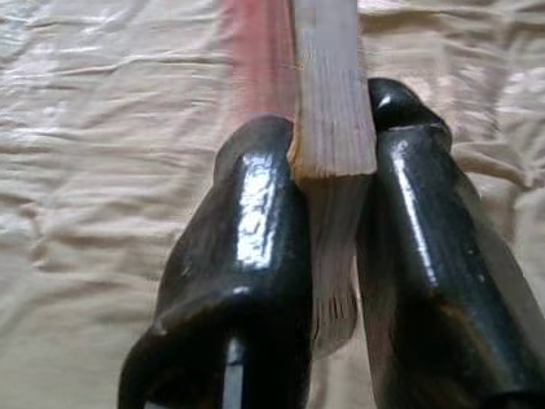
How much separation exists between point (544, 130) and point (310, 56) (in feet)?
1.54

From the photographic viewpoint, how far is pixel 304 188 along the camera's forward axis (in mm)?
65

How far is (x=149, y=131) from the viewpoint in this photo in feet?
1.77

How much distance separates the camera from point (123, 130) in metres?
0.55

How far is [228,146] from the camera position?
0.08m

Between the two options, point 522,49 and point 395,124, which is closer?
point 395,124

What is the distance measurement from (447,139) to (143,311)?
38.5 cm

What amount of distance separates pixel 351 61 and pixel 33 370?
0.41m

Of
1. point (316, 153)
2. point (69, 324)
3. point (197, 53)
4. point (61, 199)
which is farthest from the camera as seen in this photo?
point (197, 53)

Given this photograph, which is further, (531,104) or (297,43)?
(531,104)

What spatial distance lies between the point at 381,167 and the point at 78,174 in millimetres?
497

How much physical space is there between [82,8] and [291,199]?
2.367 ft

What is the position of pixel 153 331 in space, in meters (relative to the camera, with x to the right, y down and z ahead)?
(-0.016, 0.017, 0.071)

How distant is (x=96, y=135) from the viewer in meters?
0.55

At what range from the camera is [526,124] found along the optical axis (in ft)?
1.55

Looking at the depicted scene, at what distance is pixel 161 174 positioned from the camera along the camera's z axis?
0.50 meters

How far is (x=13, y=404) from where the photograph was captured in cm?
39.8

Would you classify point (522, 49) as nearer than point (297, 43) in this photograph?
No

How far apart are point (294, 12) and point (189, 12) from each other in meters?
0.62

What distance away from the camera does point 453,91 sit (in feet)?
1.67

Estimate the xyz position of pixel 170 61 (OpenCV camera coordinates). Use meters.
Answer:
(-0.119, -0.166, 0.599)

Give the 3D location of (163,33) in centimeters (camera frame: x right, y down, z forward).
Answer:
(-13.3, -21.0, 63.0)

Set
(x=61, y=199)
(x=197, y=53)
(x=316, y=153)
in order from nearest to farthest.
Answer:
(x=316, y=153) < (x=61, y=199) < (x=197, y=53)
